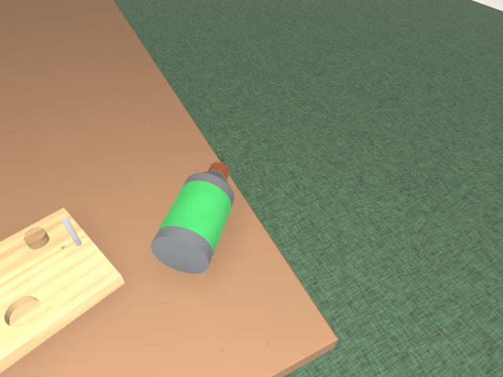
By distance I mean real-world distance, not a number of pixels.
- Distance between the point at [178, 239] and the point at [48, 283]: 15.6cm
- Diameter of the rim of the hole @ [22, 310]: 3.3cm
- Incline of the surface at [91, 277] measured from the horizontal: 0 deg
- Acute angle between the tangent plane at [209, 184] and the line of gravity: 76 deg
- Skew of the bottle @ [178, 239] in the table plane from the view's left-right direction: 76 deg
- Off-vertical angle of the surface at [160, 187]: 90 deg
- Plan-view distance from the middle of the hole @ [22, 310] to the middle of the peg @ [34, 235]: 9.0cm
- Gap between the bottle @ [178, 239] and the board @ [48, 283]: 4.2cm
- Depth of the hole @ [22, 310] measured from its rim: 1.0cm
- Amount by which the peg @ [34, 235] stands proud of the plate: 1.2cm
